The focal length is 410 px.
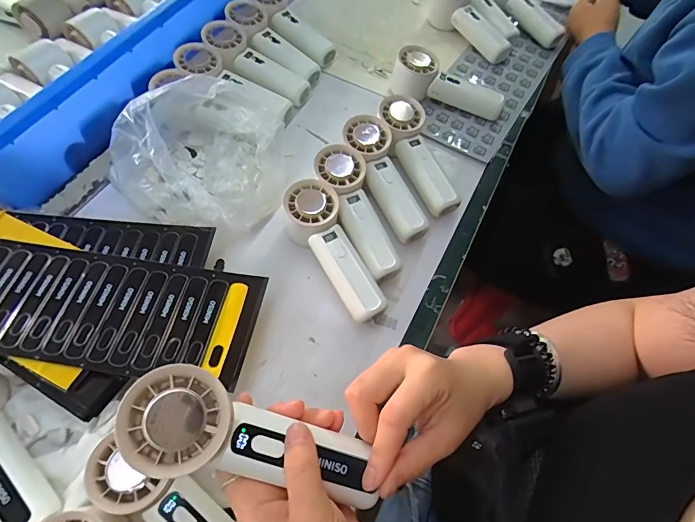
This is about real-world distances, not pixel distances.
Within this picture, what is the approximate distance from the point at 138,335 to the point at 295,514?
0.723 ft

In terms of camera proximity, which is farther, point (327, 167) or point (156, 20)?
point (156, 20)

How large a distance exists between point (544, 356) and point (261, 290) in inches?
9.85

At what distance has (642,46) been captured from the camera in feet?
1.889

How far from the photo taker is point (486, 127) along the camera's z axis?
1.894ft

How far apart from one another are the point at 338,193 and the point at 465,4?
1.554 ft

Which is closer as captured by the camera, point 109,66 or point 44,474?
point 44,474

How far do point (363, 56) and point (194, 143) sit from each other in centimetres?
30.4

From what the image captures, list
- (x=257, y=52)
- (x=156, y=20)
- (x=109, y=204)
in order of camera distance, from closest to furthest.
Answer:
(x=109, y=204), (x=156, y=20), (x=257, y=52)

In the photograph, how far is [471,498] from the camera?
1.275ft

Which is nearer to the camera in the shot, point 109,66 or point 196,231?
point 196,231

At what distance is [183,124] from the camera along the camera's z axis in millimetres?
499

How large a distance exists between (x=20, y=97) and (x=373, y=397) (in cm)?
58.4

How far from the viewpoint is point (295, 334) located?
404mm

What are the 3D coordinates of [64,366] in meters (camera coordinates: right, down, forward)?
(-0.235, 0.088, 0.337)

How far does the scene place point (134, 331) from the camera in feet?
1.168

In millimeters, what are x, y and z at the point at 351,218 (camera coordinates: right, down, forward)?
(4, -45, 436)

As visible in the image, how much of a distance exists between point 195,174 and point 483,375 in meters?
0.387

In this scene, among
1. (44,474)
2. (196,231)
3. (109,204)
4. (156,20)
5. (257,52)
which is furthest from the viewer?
(257,52)

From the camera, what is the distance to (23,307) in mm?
368

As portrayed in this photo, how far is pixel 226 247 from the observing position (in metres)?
0.437

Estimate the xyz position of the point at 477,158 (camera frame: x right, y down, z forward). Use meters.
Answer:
(0.173, -0.136, 0.542)

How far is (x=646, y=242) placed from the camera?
62.5 centimetres
